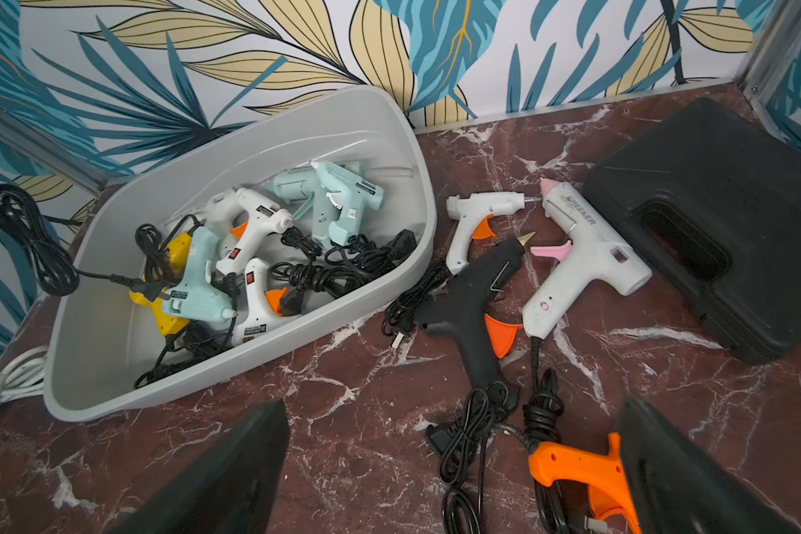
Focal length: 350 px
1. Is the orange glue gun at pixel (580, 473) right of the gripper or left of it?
right
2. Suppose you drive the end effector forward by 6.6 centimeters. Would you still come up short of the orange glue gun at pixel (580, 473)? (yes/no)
Yes.
